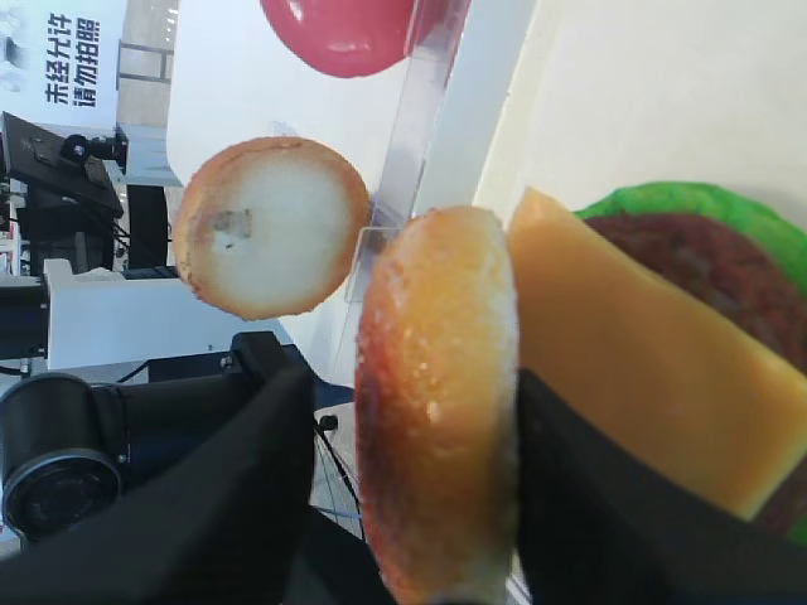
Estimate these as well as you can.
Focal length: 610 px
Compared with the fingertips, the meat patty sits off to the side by 6.6 centimetres right.
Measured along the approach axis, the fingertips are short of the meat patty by 2.7 centimetres.
